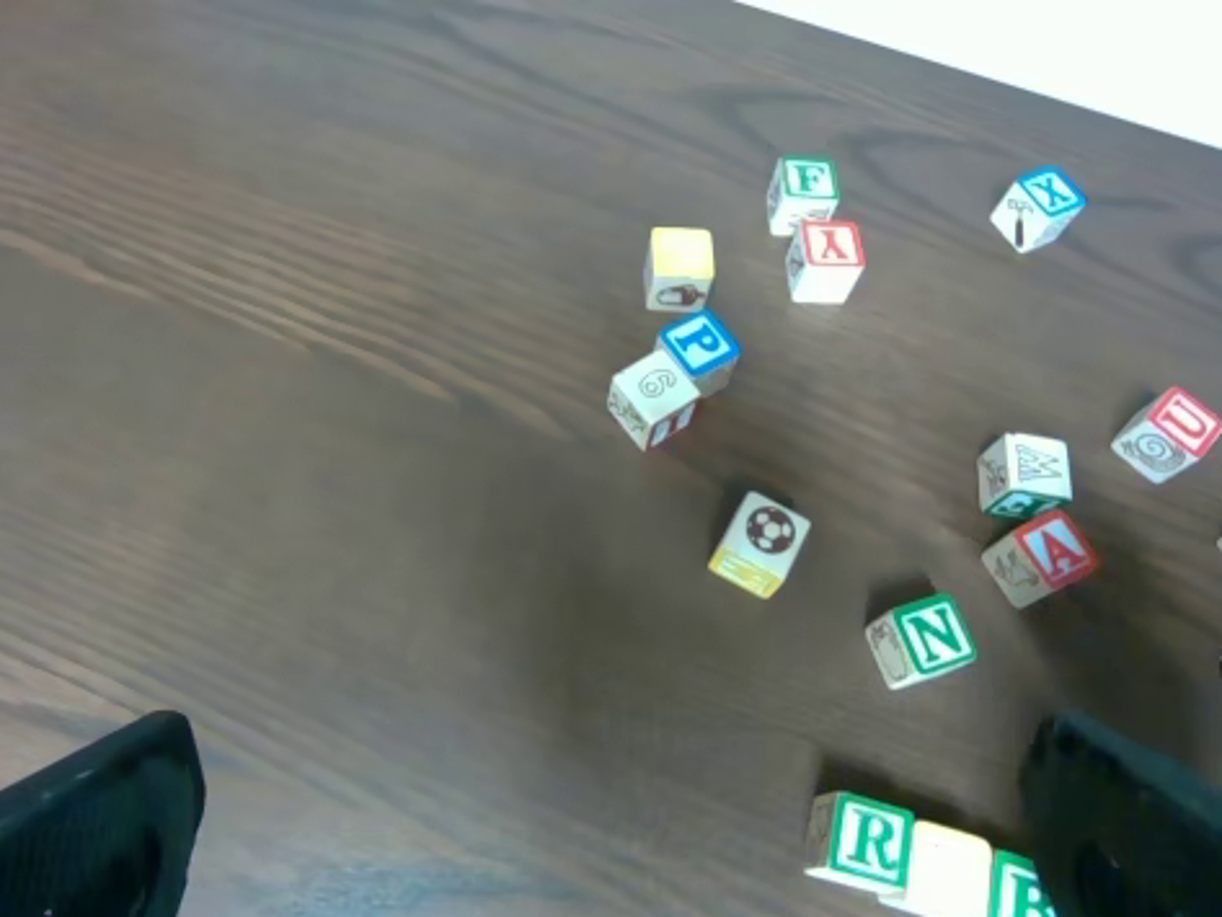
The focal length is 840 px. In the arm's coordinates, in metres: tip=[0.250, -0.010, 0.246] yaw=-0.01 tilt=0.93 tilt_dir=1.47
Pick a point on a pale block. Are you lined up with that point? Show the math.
Pale block: pixel (654, 391)
Where the gripper would land if lowered vertically: (525, 850)
Error right in the picture: about 0.048 m
Error up in the picture: about 0.189 m
Picture right, in the arm's axes = (cos(yaw), sin(yaw)) = (cos(-0.01), sin(-0.01)) = (1.000, -0.010)
Picture up, in the arm's axes = (-sin(yaw), cos(yaw)) = (0.010, 1.000)
Move = error right * picture right + error up * picture up = 0.048 * (1.000, -0.010) + 0.189 * (0.010, 1.000) = (0.050, 0.189) m
Goal = tip + move = (0.250, -0.010) + (0.050, 0.189) = (0.300, 0.179) m
Length of the move = sqrt(0.050^2 + 0.189^2) = 0.196 m
Lined up (within 0.02 m)? 0.196 >= 0.02, so no
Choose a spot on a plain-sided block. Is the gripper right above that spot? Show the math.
Plain-sided block: pixel (763, 541)
Where the gripper would land if lowered vertically: (525, 850)
Error right in the picture: about 0.093 m
Error up in the picture: about 0.119 m
Picture right, in the arm's axes = (cos(yaw), sin(yaw)) = (cos(-0.01), sin(-0.01)) = (1.000, -0.010)
Picture up, in the arm's axes = (-sin(yaw), cos(yaw)) = (0.010, 1.000)
Move = error right * picture right + error up * picture up = 0.093 * (1.000, -0.010) + 0.119 * (0.010, 1.000) = (0.094, 0.118) m
Goal = tip + move = (0.250, -0.010) + (0.094, 0.118) = (0.344, 0.108) m
Length of the move = sqrt(0.094^2 + 0.118^2) = 0.151 m
Lined up (within 0.02 m)? 0.151 >= 0.02, so no
